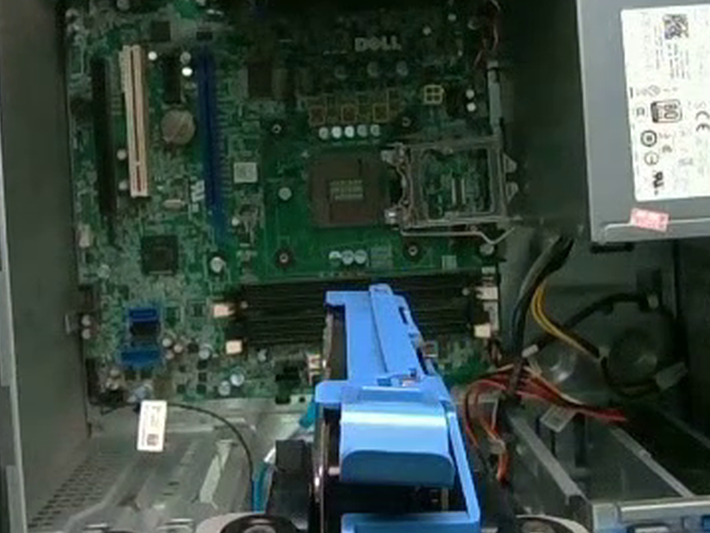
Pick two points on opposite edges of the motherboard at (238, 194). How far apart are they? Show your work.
Real size ≈ 24.5 cm
Endpoints: (76, 202), (505, 181)
Apparent size = √((505 - 76)² + (202 - 181)²) = 430 px
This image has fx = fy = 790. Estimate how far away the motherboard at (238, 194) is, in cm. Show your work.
Distance from the camera = focal length × real size / apparent size = 790 × 24.5 / 430 = 45.0 cm
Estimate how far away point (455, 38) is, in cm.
45.5
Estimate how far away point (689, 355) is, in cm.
45.2
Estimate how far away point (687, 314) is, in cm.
45.2
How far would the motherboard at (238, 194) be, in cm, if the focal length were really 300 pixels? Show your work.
Distance from the camera = focal length × real size / apparent size = 300 × 24.5 / 430 = 17.1 cm
